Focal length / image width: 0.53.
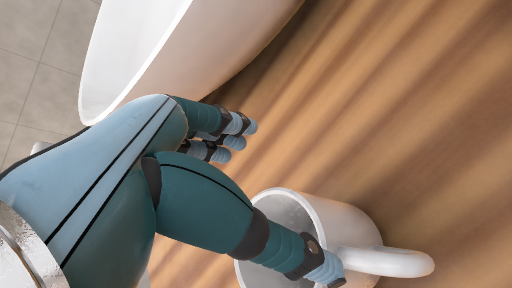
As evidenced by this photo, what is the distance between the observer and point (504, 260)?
15.0 centimetres

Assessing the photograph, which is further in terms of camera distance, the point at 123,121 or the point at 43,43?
the point at 43,43

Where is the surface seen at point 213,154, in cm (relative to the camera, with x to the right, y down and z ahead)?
(-2.8, 0.7, 18.4)

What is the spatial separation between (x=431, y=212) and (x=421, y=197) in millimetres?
11

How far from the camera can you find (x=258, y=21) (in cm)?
25.3

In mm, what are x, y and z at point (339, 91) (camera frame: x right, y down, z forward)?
(76, -48, 252)

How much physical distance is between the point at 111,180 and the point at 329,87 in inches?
9.06

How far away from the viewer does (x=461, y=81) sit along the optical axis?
18.5 cm

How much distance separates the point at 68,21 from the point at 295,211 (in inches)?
95.95

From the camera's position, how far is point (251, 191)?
302 millimetres

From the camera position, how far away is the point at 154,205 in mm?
77

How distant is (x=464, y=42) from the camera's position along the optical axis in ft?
0.620

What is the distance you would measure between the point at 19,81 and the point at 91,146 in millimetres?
2714

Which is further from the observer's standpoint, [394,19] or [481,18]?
[394,19]

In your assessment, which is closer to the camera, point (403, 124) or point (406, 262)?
point (406, 262)

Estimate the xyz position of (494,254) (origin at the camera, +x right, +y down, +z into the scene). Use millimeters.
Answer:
(132, 61, 153)

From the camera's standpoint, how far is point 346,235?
0.158 metres

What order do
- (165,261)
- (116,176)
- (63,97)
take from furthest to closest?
(63,97)
(165,261)
(116,176)

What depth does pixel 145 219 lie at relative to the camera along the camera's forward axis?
0.227 ft

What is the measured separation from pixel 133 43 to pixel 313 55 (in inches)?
16.32

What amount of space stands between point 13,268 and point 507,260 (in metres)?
0.207

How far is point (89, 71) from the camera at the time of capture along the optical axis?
19.34 inches

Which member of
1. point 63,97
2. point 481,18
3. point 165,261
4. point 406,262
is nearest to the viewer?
point 406,262
